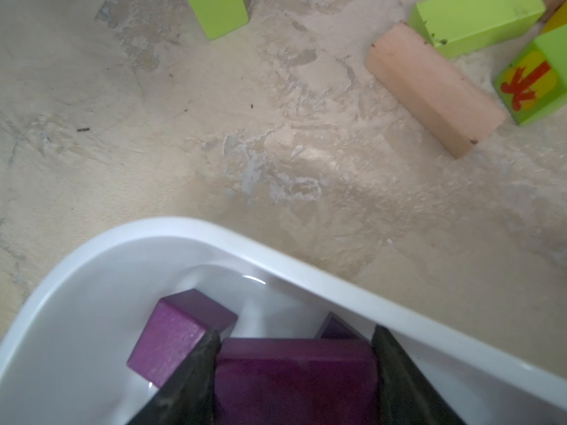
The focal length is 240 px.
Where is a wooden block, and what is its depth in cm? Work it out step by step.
Pixel: (459, 112)
Edge pixels: (381, 38), (484, 138)
Apparent size = √((484 − 381)² + (138 − 38)²) = 144 px
Actual size ≈ 7.4 cm
Distance from the camera = focal length × actual size / apparent size = 240 × 7.4 / 144 = 12.3 cm
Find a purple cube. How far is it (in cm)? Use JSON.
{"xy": [336, 329], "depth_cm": 10.7}
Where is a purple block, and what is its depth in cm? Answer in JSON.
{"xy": [184, 315], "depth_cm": 10.1}
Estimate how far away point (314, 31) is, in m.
0.15
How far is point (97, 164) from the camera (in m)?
0.15
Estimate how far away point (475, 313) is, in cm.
11.7
